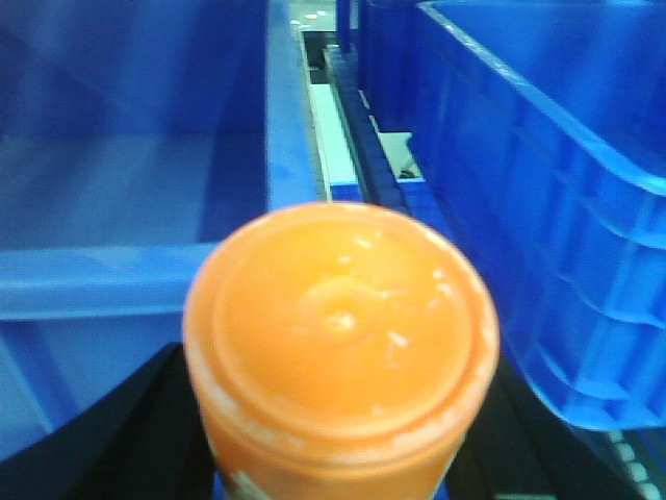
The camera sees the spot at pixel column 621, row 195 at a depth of 225 mm.
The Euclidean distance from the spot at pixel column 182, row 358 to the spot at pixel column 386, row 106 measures 554 mm.
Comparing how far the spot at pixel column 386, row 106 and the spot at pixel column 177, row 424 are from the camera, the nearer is the spot at pixel column 177, row 424.
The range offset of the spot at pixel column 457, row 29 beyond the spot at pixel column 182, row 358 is 316 mm.
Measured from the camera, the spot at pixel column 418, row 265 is 85 mm away.
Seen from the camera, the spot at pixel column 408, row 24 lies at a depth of 557 mm.
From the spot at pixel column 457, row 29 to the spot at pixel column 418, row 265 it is 378 mm.
